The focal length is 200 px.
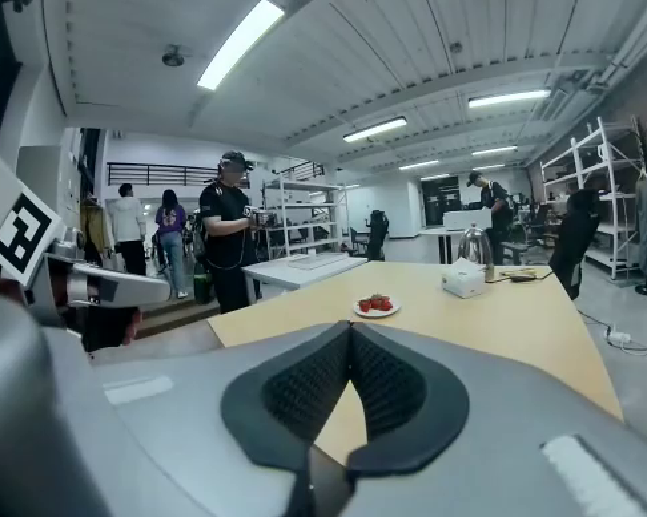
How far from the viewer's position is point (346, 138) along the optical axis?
124.15 inches

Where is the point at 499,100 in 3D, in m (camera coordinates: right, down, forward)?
(2.289, -2.026, 1.511)

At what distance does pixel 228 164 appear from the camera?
1363mm

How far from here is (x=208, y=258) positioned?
145.6 cm

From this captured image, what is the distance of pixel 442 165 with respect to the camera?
166.37 inches

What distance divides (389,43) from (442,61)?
2.527 ft

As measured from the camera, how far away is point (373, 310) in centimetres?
61.5

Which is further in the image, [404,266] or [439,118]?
[439,118]

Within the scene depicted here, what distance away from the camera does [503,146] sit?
130.24 inches

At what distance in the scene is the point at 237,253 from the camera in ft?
4.91

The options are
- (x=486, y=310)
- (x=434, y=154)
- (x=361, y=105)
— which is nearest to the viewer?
(x=486, y=310)

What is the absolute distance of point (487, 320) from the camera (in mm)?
415

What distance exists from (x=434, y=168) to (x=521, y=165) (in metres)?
2.42

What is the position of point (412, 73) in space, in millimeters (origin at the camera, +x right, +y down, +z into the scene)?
(1067, -2328, 1731)

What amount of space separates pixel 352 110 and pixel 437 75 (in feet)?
4.70

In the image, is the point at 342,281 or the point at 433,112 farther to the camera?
the point at 433,112

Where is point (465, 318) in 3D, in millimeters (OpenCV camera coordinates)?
(371, 175, 460)

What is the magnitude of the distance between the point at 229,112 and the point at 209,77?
1.38 m

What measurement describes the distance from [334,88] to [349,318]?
291.4 centimetres

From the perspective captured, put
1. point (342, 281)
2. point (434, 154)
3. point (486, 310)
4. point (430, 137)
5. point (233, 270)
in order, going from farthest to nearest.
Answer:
point (434, 154) > point (430, 137) > point (233, 270) > point (342, 281) > point (486, 310)

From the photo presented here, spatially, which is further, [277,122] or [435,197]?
[435,197]

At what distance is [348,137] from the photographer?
310.4 cm

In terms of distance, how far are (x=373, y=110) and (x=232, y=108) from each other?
2.16 meters
